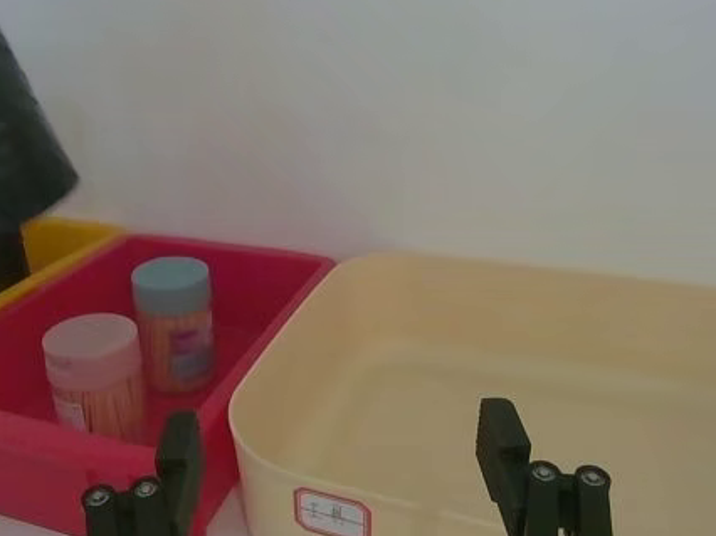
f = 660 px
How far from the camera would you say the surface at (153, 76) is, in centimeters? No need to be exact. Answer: About 48 cm.
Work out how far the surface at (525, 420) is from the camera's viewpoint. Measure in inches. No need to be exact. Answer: About 16 in.
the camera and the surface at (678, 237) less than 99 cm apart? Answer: Yes.
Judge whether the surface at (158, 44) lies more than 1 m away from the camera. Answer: No.
